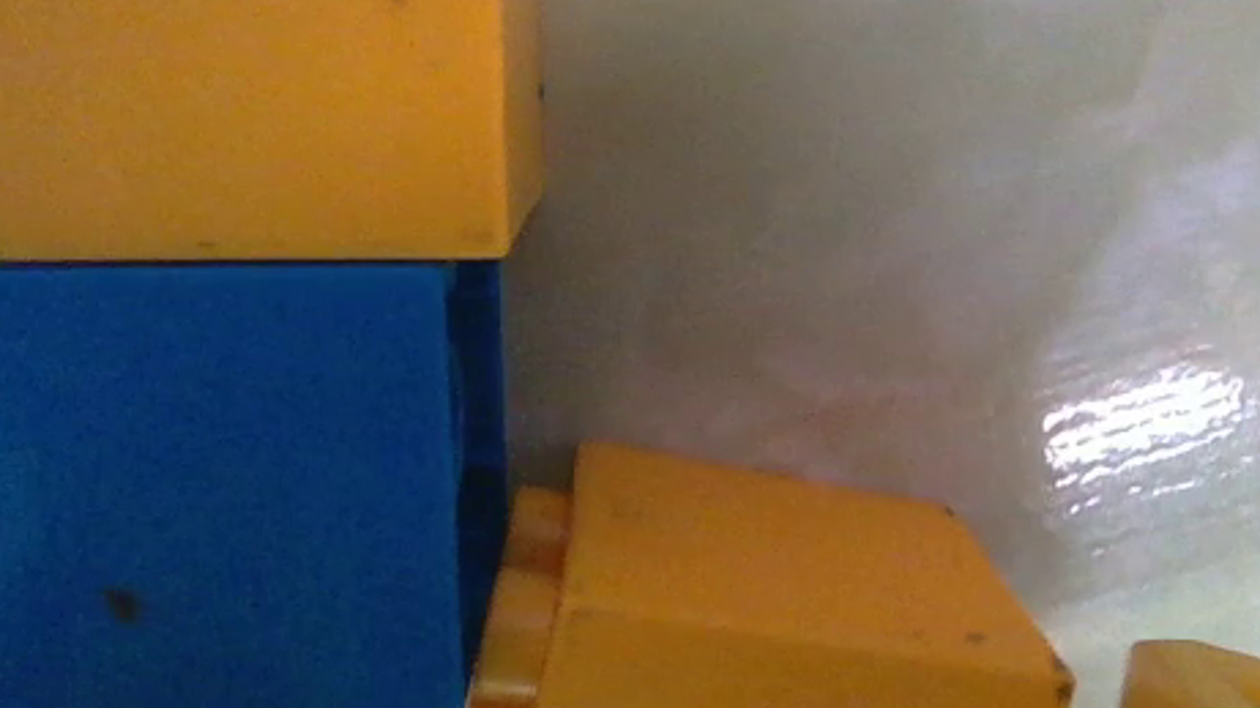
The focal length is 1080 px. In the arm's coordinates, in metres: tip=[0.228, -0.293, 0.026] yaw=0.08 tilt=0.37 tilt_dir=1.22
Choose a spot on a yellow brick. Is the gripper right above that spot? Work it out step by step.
Yellow brick: pixel (744, 673)
Where the gripper would land: (783, 624)
Offset right in the picture ≈ -0.006 m
Offset up in the picture ≈ 0.008 m (measured parallel to the ground, though from here the point appears below the landing spot)
Picture right, in the arm's axes = (cos(yaw), sin(yaw)) = (cos(0.08), sin(0.08)) = (0.997, 0.080)
Picture up, in the arm's axes = (-sin(yaw), cos(yaw)) = (-0.080, 0.997)
Move = offset right × picture right + offset up × picture up = -0.006 × (0.997, 0.080) + 0.008 × (-0.080, 0.997) = (-0.007, 0.007) m
Target = tip + move = (0.228, -0.293) + (-0.007, 0.007) = (0.221, -0.286) m
Length of the move = √((-0.007)² + 0.007²) = 0.010 m
Lined up (within 0.02 m)? 0.010 < 0.02, so yes
